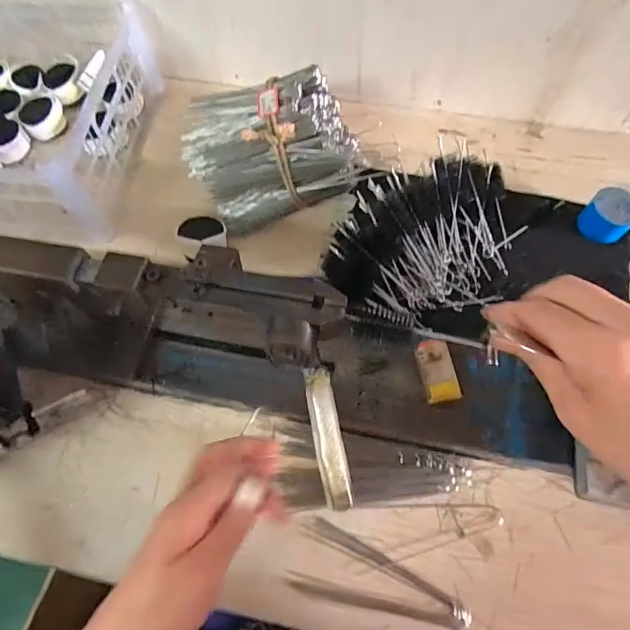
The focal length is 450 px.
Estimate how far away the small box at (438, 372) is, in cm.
39.0
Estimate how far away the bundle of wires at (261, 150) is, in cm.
50.5
